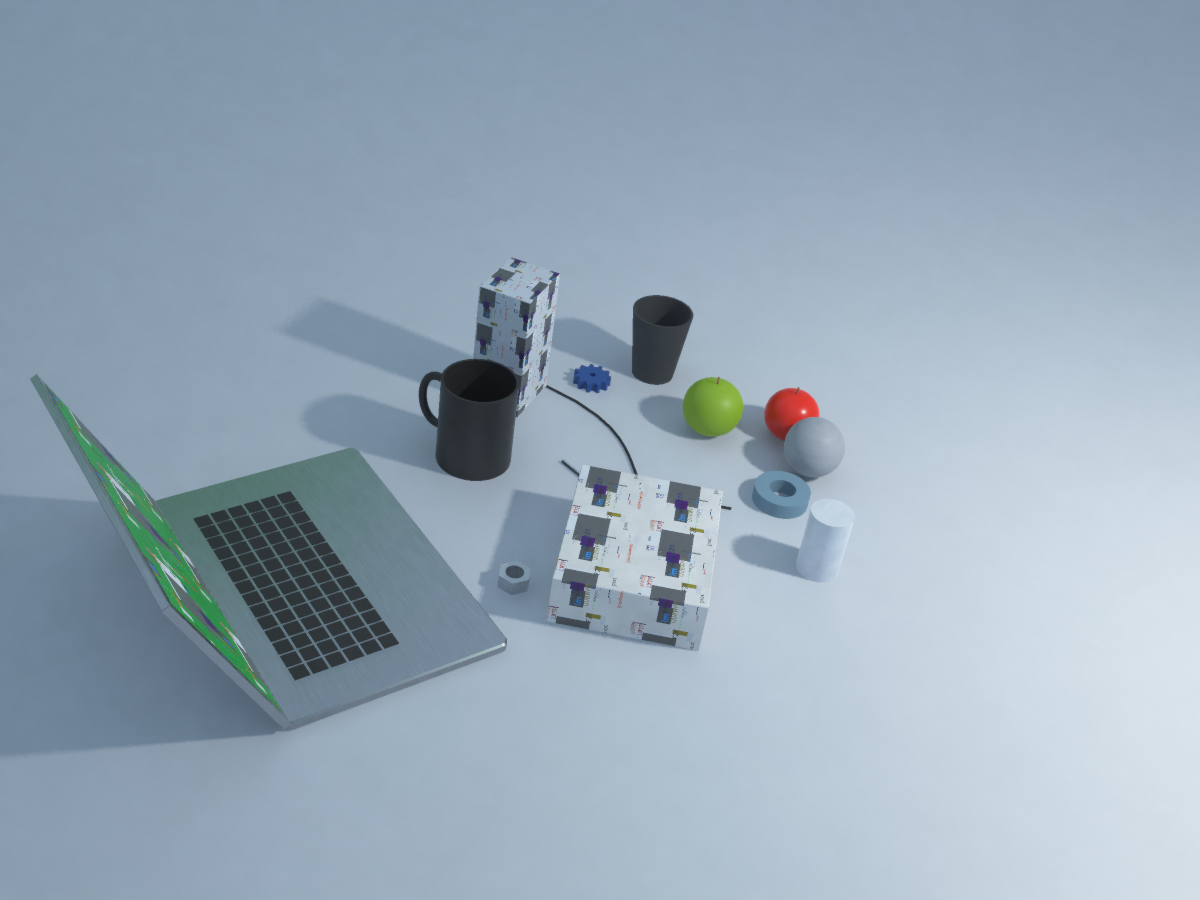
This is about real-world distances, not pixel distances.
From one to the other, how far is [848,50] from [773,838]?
2.024m

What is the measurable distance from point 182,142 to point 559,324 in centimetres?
73.1

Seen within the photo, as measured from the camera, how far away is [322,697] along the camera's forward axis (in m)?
1.364

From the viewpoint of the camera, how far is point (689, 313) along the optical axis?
1850 mm

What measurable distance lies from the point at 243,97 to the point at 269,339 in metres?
0.734

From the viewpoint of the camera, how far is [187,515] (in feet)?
5.067

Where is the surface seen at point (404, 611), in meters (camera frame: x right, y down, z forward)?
(-0.200, 0.165, 1.470)

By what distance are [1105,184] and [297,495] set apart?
1.652 m

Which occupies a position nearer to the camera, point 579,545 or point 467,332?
point 579,545

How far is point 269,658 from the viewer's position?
139.5 cm

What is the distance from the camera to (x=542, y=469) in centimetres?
170.4

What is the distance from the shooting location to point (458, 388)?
1686 millimetres

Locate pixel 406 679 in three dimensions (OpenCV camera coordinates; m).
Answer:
(-0.188, 0.223, 1.396)

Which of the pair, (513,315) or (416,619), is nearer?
(416,619)

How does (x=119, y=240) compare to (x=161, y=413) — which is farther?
(x=119, y=240)

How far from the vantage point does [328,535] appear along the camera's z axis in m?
1.547

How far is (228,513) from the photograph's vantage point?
1.555 metres
